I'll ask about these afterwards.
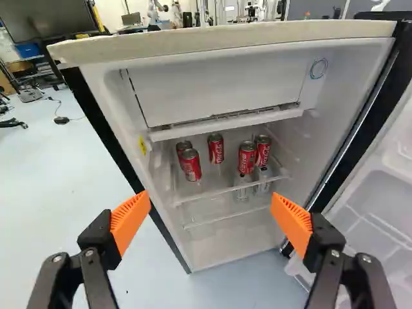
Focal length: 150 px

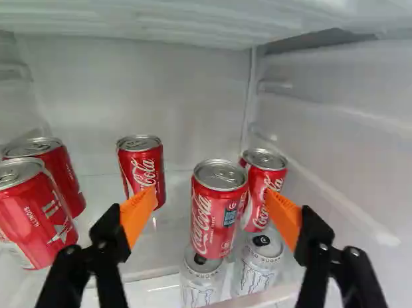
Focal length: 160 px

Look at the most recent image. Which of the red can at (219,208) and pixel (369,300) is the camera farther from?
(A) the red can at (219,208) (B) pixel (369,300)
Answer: (A)
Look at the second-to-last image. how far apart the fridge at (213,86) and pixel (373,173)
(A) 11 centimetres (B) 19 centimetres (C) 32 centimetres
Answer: (C)
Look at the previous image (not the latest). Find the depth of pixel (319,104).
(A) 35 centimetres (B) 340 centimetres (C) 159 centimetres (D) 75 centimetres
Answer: (A)
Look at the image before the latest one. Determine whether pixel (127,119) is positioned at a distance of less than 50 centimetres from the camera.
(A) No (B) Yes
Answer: (B)
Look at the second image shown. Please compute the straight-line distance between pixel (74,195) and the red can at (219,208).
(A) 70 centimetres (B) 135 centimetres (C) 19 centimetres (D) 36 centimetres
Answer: (C)
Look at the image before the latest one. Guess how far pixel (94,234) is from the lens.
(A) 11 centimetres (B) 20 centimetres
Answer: (A)
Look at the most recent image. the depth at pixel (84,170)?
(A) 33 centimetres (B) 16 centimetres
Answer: (A)
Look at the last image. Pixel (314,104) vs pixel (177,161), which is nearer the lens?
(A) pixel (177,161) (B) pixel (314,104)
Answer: (B)
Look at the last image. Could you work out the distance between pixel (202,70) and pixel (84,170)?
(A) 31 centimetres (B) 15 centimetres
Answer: (A)
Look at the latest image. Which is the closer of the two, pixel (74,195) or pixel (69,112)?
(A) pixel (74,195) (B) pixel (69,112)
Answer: (A)
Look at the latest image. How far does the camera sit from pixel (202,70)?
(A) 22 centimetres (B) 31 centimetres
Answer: (B)
